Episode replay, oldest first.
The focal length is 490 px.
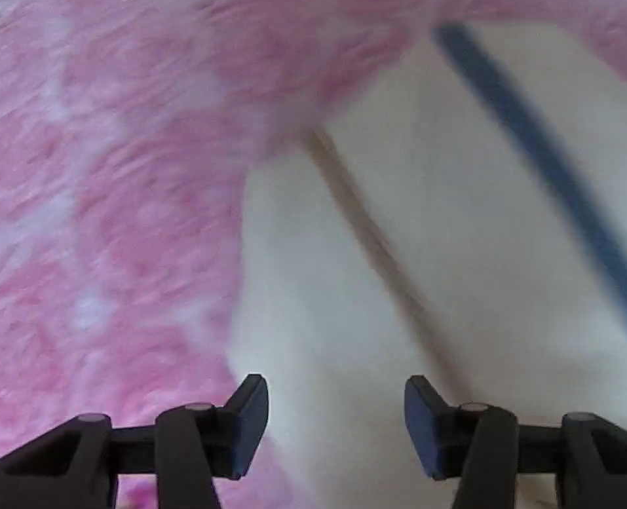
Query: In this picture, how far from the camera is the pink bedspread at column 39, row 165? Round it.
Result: 30 centimeters.
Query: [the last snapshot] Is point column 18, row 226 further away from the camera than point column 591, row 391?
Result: Yes.
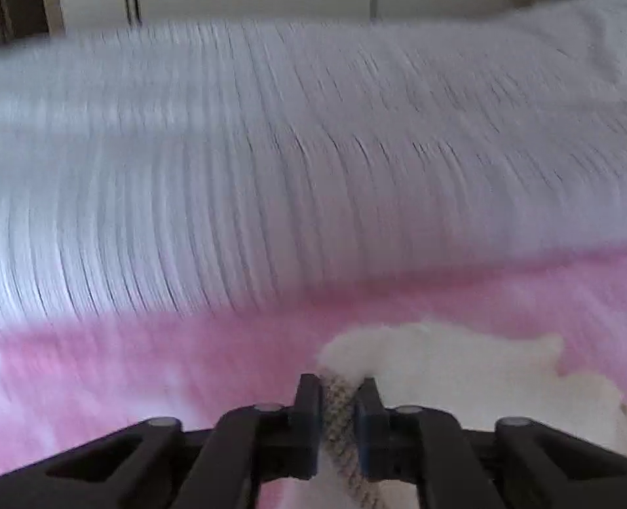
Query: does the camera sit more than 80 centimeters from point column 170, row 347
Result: No.
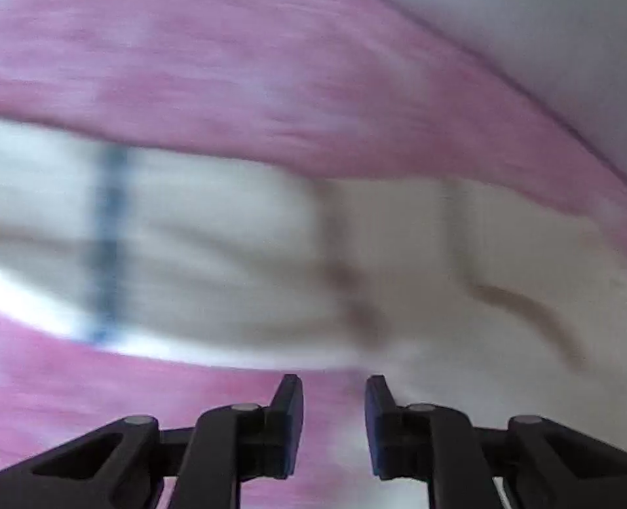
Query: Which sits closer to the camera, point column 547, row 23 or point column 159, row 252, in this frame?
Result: Point column 159, row 252.
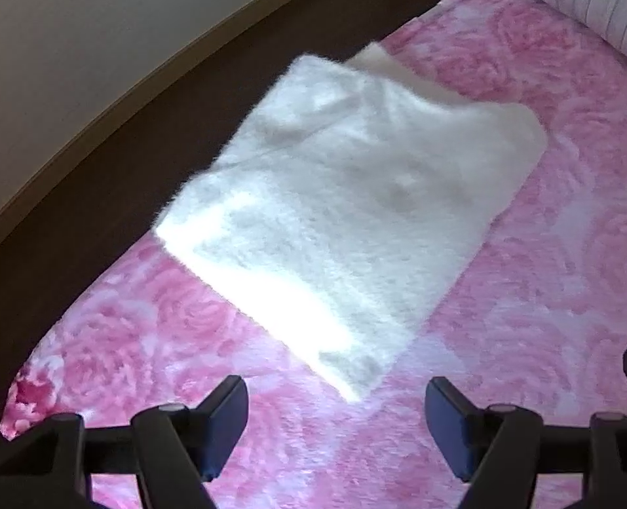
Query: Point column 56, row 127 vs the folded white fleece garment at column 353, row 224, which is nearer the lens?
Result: The folded white fleece garment at column 353, row 224.
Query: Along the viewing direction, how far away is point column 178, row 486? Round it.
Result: 7 centimeters.
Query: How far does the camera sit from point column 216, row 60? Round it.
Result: 139 centimeters.
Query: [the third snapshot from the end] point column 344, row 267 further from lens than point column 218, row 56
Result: No.
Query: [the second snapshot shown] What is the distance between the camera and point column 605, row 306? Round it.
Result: 41 centimeters.
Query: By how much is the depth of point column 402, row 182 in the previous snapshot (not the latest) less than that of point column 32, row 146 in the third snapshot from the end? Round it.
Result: 7 centimeters.
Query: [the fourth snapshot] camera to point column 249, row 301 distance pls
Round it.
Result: 41 centimeters.
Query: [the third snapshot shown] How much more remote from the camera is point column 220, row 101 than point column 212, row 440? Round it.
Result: 23 centimeters.
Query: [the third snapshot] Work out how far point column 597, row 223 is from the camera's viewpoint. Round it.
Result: 40 centimeters.
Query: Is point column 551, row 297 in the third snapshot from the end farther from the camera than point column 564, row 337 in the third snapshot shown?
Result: Yes.
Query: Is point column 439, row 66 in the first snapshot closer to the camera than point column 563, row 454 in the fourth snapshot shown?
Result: No.
